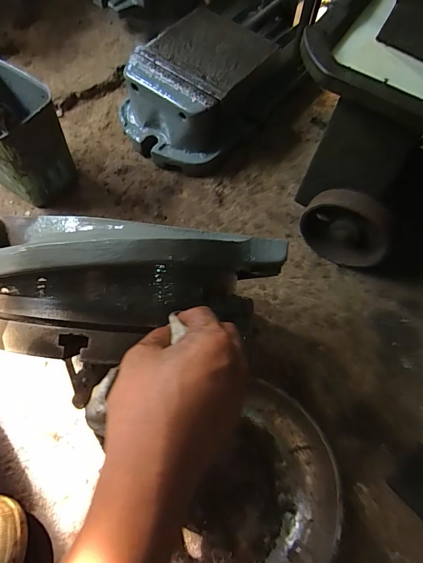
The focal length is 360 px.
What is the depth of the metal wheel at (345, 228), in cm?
52.0
